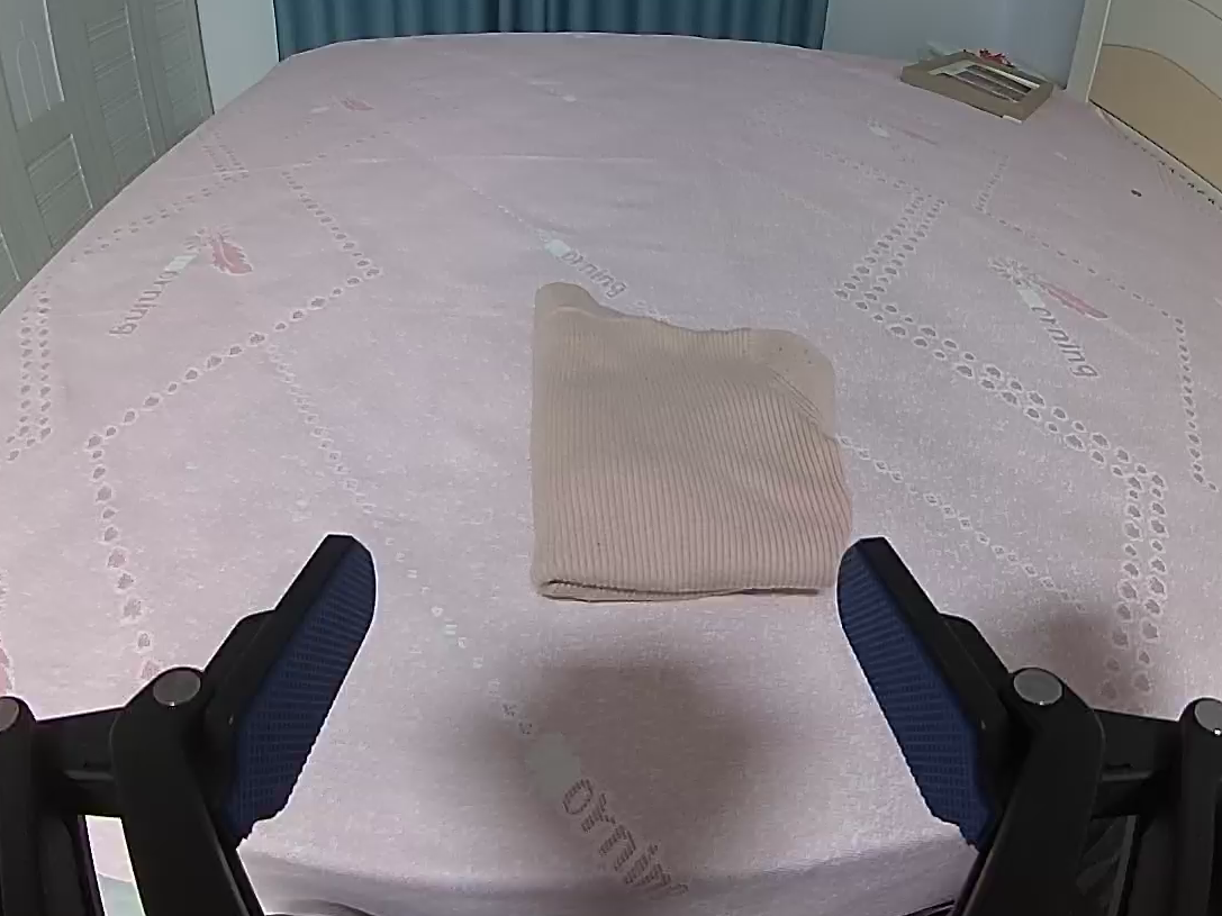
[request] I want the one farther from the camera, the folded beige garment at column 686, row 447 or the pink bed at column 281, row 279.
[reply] The pink bed
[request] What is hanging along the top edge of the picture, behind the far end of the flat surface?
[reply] a blue-green curtain
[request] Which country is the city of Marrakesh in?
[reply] Morocco
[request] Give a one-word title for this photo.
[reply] Laundry
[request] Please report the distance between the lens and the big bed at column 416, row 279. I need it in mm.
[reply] ~684 millimeters
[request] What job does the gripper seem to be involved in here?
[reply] It seems to be folding or handling a piece of clothing laid on a bed.
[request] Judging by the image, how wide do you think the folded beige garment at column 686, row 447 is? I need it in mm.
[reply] ~227 millimeters
